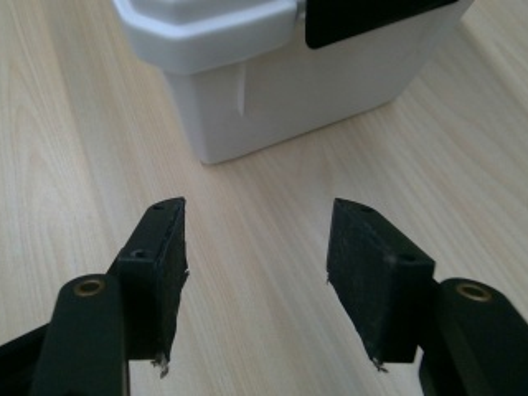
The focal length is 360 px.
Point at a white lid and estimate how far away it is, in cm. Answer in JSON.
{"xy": [192, 37], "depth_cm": 11.8}
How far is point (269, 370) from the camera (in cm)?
20.7
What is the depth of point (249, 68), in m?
0.149
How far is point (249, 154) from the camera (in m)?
0.250
